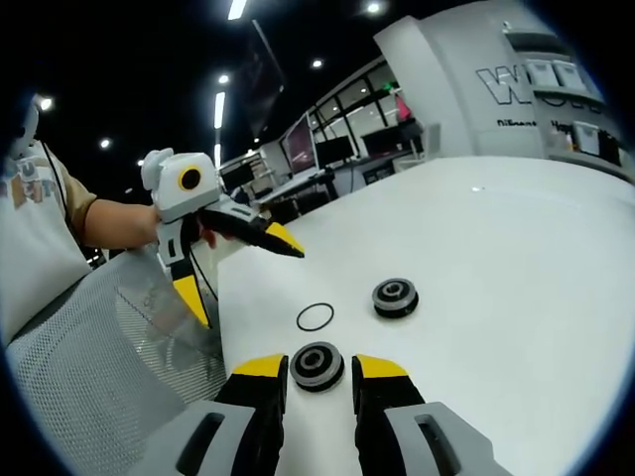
What depth would a depth sensor at the camera report for pixel 341,102 in centimeters? 310.4
Q: distance between pixel 324,243 and pixel 317,415 in centimeters? 30.9
Is pixel 324,243 set back farther from the camera than pixel 315,221? no
